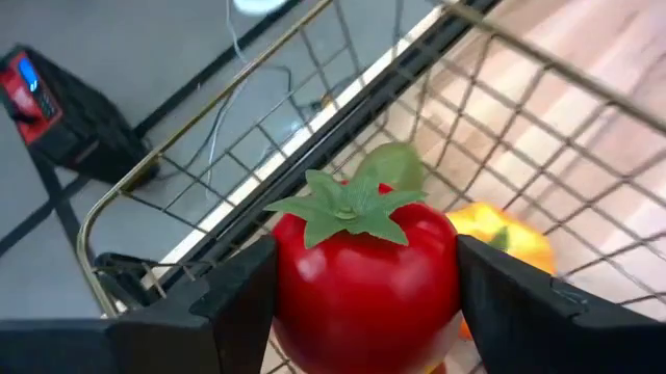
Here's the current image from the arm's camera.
The red tomato seen at (368, 297) is the target; the vertical direction the green oval fruit seen at (393, 159) needs to travel in the image is down.
In the frame, the pepper seen at (480, 221) relative to the red tomato seen at (368, 297) is on the right.
Relative to the pepper seen at (480, 221), the red tomato seen at (368, 297) in camera depth is closer.
In image terms, the vertical direction the green oval fruit seen at (393, 159) must move to reach the pepper seen at (480, 221) is down.
On the horizontal axis of the image, the green oval fruit seen at (393, 159) is positioned relative to the gripper on the right.
